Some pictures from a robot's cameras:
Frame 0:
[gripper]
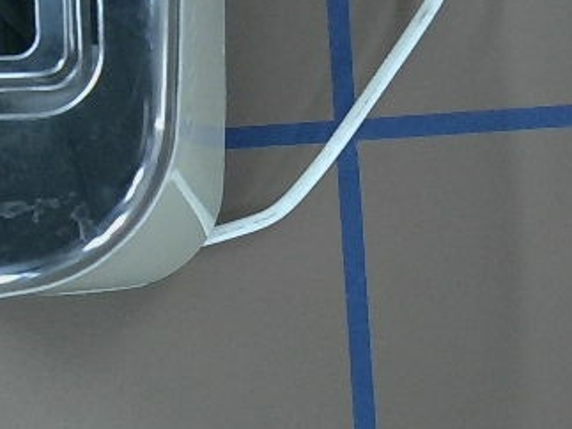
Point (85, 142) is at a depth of 19.5 centimeters.
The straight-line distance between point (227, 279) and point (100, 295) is 5.9 centimeters.
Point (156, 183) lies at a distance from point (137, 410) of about 20.1 centimeters.
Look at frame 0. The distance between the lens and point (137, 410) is 37.1 centimeters.
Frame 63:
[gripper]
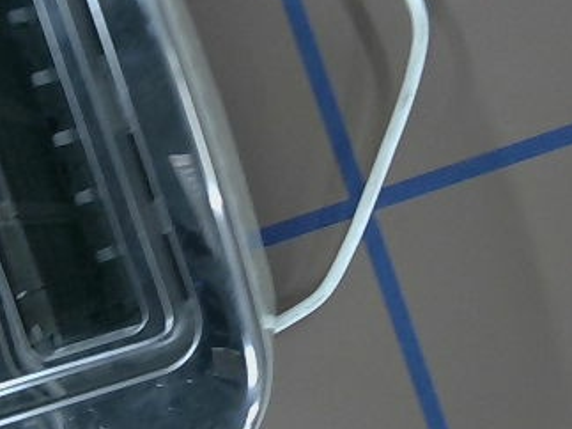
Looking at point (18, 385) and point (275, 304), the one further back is point (275, 304).
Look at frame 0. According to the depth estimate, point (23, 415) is 37.2 centimeters from the camera.
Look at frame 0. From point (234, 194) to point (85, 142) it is 18.5 centimeters.
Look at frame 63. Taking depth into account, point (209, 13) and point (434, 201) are 14.9 centimeters apart.
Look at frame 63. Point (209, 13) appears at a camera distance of 42.3 centimeters.
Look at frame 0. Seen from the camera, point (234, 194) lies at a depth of 37.7 centimeters.
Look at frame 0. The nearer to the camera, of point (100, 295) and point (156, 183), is point (156, 183).
